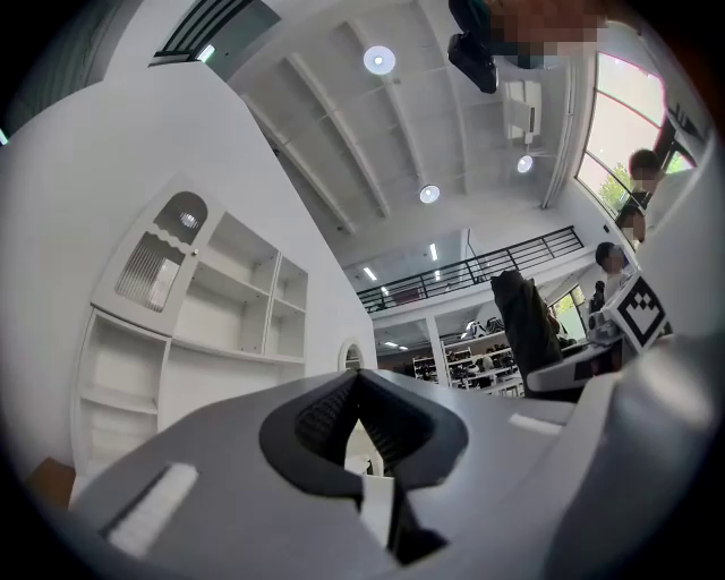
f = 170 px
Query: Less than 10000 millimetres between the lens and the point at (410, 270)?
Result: yes
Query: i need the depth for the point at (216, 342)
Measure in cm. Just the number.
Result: 70.1
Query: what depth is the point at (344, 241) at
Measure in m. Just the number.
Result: 6.358
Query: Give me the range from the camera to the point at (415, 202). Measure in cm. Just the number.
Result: 543.0
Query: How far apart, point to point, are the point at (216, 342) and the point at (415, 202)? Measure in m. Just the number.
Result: 6.334
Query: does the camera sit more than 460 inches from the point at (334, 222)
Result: no
